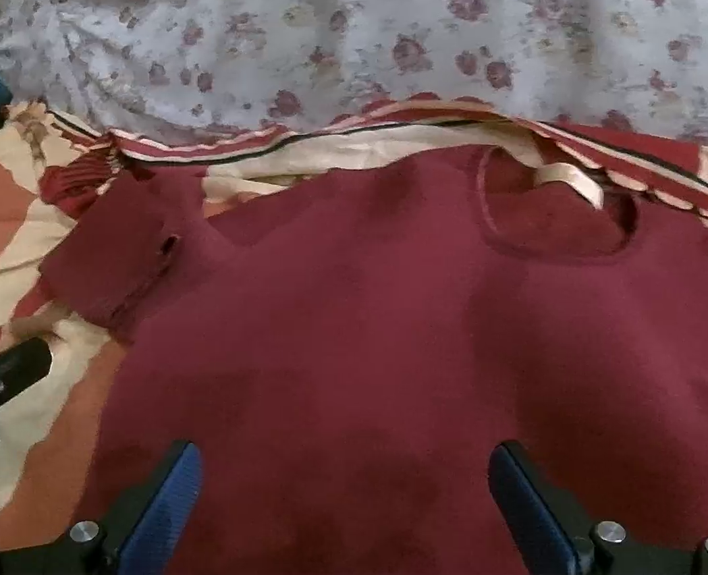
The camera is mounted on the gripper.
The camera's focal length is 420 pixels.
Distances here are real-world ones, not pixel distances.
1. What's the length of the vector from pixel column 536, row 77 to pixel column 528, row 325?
about 199mm
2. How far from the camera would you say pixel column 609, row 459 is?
about 107mm
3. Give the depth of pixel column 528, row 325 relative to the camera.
about 155mm
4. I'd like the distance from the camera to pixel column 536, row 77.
about 248mm
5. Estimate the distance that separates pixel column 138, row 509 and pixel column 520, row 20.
about 335mm
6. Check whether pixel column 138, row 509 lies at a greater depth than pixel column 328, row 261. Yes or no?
no
